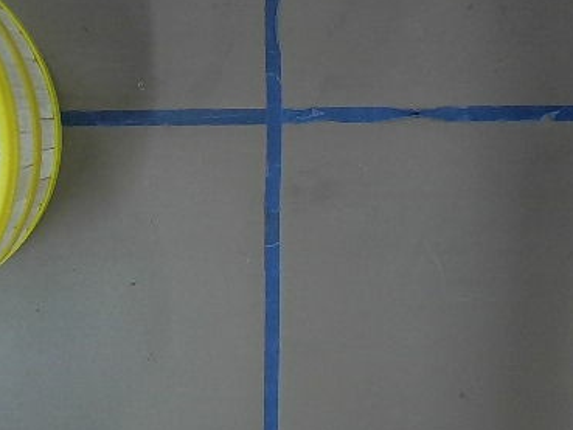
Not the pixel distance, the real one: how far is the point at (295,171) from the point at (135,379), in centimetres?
Around 17.8 centimetres.
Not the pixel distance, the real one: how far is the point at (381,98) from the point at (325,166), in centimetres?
Around 5.5 centimetres.
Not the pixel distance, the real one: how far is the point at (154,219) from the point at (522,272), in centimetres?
Around 24.7 centimetres.
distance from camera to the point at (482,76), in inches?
The point at (482,76) sits about 18.6 inches away.
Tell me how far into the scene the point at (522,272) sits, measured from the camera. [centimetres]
Depth: 49.4 centimetres.
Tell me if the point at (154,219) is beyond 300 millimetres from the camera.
yes
